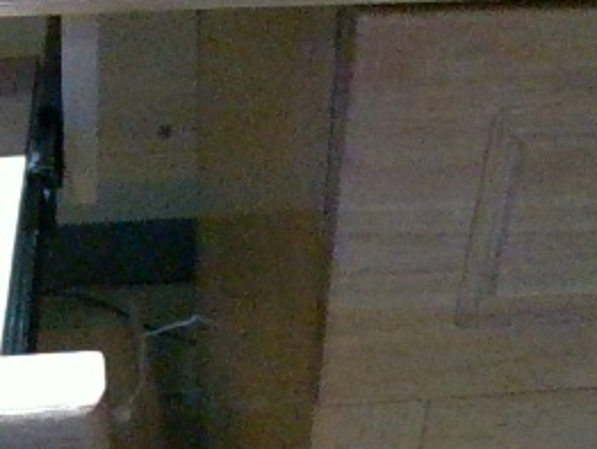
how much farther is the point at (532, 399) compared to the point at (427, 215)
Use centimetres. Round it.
6 cm

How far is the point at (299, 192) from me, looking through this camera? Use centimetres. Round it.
45 cm

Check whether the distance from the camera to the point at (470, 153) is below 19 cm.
Nope

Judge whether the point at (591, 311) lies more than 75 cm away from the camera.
Nope

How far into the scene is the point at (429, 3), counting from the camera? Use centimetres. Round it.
36 cm

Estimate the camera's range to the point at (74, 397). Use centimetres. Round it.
19 cm

